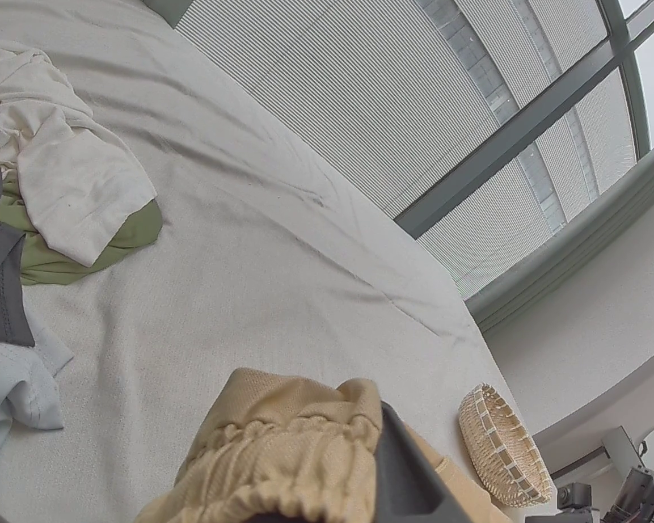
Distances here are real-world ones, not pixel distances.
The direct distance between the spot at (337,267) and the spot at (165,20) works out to 100.3 cm.
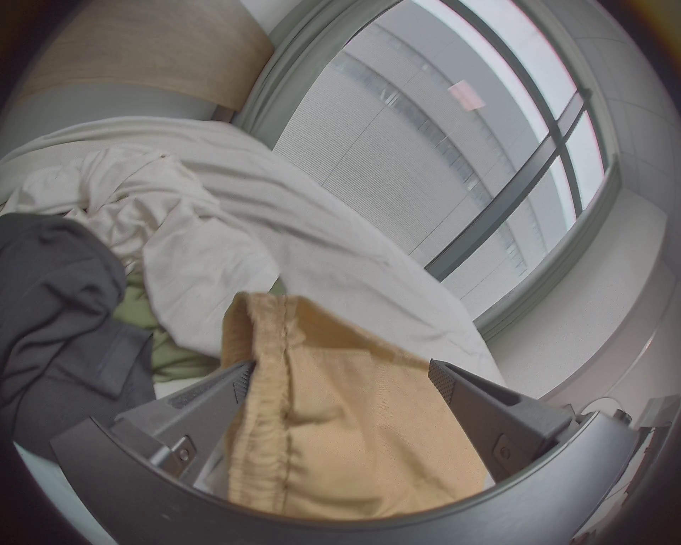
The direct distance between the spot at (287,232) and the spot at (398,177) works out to 92.5 cm.
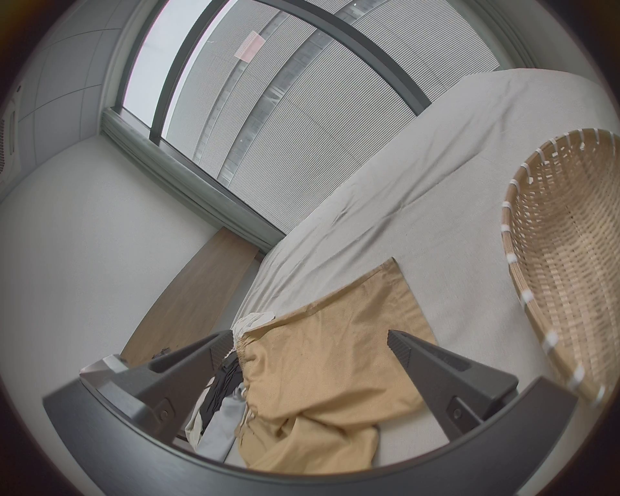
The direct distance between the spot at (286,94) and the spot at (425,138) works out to 88.7 cm.
